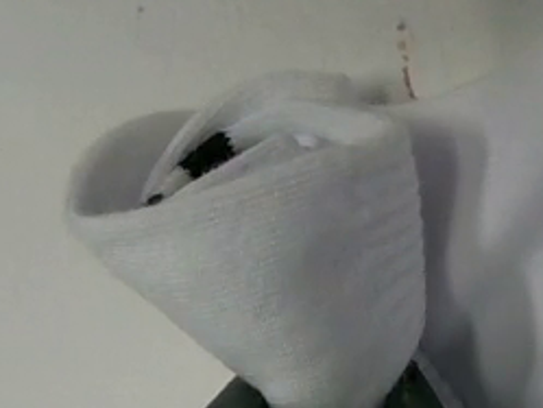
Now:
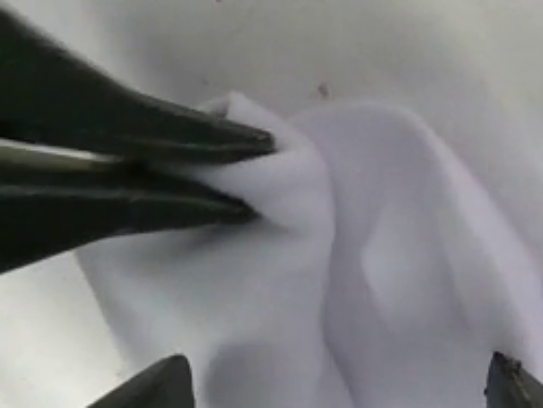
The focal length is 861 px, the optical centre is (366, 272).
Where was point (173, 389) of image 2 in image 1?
on the gripper
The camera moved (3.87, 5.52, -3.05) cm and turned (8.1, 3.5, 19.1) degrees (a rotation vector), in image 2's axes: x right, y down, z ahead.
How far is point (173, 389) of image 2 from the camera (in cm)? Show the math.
Match in image 1: it moves with the camera, so can't triangulate
Estimated depth ~ 13.8 cm
